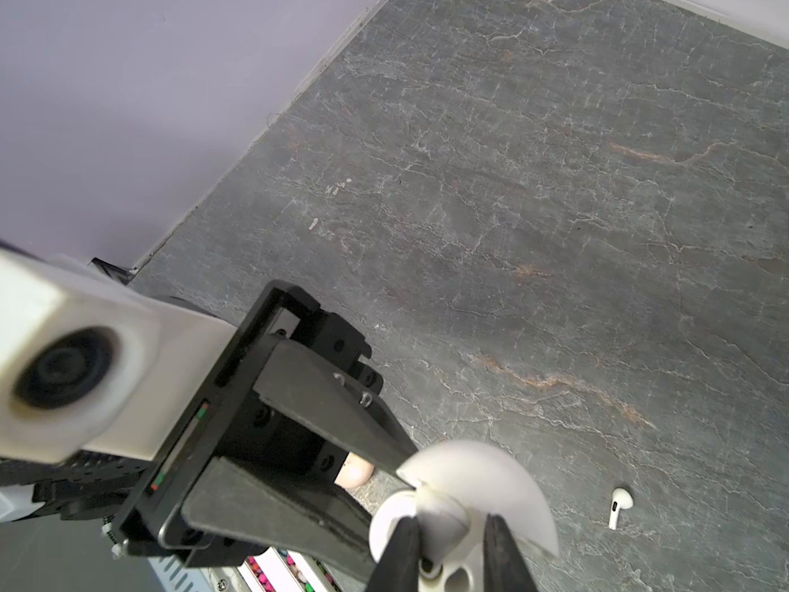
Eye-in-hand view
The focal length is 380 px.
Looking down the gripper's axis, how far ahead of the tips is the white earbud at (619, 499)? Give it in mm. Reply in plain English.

Roughly 169 millimetres ahead of the tips.

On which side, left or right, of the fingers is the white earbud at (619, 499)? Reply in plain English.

Pretty sure it's right.

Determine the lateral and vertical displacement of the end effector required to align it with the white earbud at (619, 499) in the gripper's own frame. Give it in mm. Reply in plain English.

Shift 147 millimetres right and 184 millimetres down.

